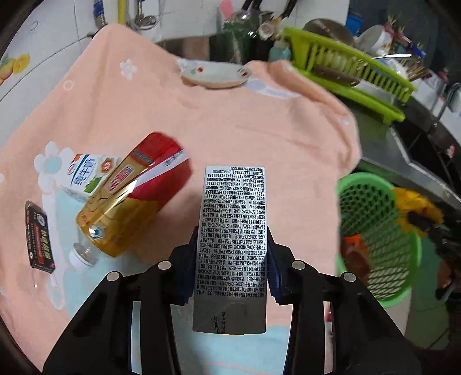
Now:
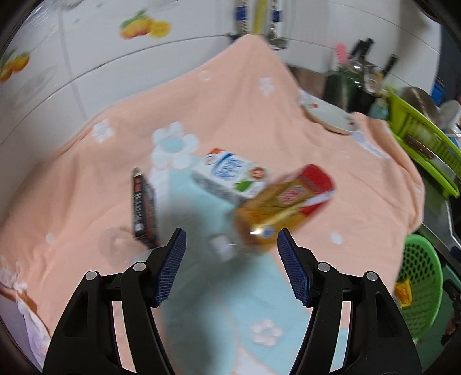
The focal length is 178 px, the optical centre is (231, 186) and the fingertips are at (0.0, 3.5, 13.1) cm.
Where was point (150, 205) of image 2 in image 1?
[43, 231]
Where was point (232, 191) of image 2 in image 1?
[85, 194]
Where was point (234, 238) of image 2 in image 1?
[87, 244]
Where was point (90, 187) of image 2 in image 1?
[5, 234]
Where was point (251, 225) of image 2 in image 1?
[85, 227]
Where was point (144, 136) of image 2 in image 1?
[27, 168]
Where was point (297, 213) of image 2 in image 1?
[124, 199]
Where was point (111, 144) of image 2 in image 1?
[5, 188]
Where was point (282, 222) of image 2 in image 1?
[109, 215]
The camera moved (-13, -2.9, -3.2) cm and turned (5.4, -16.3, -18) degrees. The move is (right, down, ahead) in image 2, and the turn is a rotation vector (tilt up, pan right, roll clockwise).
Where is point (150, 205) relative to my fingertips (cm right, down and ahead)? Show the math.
Match in image 1: (43, 231)
Lens distortion: too large to triangulate
Depth by eye ≈ 25.1 cm
Right of the camera ≈ -12.4 cm
Down from the camera ≈ 2.9 cm
From the fingertips = (right, down, depth) − fingertips = (-12.4, 2.9, 25.1) − (0.0, 3.5, 13.1) = (-12.4, -0.6, 12.0) cm
Between the fingers? no
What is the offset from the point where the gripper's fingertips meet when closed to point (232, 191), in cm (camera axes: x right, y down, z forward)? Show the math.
Match in image 1: (85, 194)
Lens distortion: too large to triangulate
Depth by eye ≈ 24.6 cm
Right of the camera = (x − centre x) × depth / focal length = (232 − 231) × 24.6 / 178 = 0.1 cm
Down from the camera = (y − centre y) × depth / focal length = (191 − 186) × 24.6 / 178 = 0.7 cm
From the fingertips = (right, down, depth) − fingertips = (0.1, 0.7, 24.6) − (0.0, 3.5, 13.1) = (0.1, -2.8, 11.5) cm
Between the fingers? no
